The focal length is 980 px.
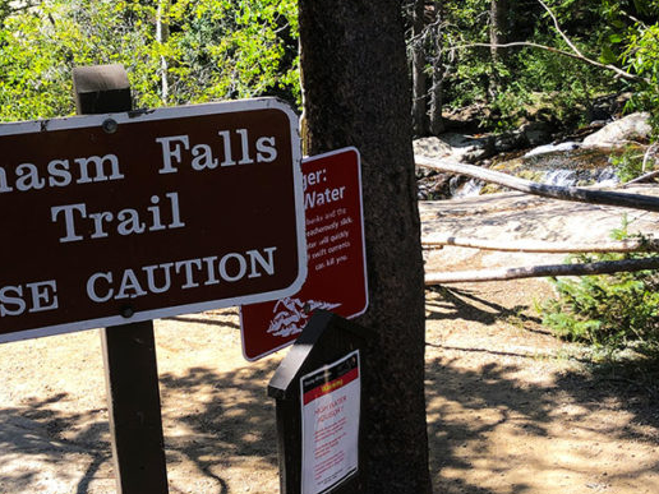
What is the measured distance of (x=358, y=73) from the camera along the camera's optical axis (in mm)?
3754

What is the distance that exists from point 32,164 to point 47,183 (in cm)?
5

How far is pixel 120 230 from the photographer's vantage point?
2078 millimetres

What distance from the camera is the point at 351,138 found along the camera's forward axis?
3782 millimetres

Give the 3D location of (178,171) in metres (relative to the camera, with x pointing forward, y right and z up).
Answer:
(2.12, -0.33, 0.17)

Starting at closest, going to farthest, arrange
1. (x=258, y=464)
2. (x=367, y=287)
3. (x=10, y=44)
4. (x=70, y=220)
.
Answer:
(x=70, y=220)
(x=367, y=287)
(x=258, y=464)
(x=10, y=44)

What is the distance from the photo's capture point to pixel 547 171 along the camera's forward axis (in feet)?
54.1

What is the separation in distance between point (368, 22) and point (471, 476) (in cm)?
271

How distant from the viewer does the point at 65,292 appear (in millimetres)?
2043

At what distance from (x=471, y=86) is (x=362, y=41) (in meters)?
21.2

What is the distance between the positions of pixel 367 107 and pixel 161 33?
25.9 feet

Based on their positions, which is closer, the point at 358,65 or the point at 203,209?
the point at 203,209

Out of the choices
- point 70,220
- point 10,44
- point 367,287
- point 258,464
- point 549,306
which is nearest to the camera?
point 70,220

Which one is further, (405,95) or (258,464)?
(258,464)

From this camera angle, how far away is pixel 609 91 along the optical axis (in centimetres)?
1921

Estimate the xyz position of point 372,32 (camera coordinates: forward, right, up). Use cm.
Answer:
(374, 16, 83)

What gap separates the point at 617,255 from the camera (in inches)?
297

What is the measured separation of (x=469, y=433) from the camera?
5.92 m

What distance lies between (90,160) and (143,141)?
0.41ft

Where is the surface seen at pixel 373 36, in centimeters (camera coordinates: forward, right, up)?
(375, 17, 81)

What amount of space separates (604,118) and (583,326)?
1511cm

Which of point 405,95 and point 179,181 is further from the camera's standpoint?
point 405,95

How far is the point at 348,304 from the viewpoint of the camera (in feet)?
11.3
